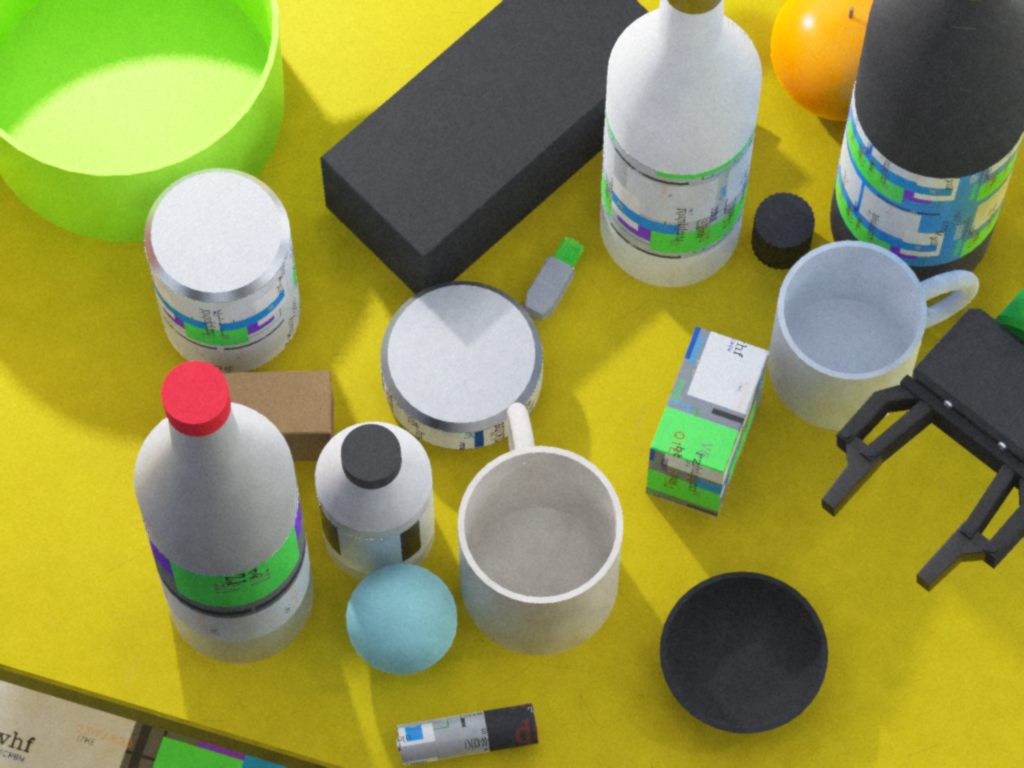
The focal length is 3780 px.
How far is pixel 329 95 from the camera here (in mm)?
2060

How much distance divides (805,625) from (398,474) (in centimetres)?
23.2

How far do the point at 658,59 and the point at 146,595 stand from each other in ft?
1.31

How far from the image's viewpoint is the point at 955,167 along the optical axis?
1.86 m

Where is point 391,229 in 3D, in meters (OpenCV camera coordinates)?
(-0.063, -0.080, 1.964)

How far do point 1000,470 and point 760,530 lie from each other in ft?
0.59

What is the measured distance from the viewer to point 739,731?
1.91m

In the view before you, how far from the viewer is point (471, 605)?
1.93 m

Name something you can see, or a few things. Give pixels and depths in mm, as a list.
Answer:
- bowl (743, 652): 1946 mm
- box (706, 422): 1917 mm

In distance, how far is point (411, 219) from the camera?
1.96 m

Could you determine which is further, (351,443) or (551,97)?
(551,97)

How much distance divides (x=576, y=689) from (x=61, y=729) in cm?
74.8

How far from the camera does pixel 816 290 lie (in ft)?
6.55

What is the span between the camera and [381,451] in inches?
73.21

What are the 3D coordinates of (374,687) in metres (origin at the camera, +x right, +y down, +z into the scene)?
(-0.071, 0.156, 1.944)

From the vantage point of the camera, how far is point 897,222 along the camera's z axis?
193.6 centimetres

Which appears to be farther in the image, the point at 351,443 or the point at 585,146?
the point at 585,146
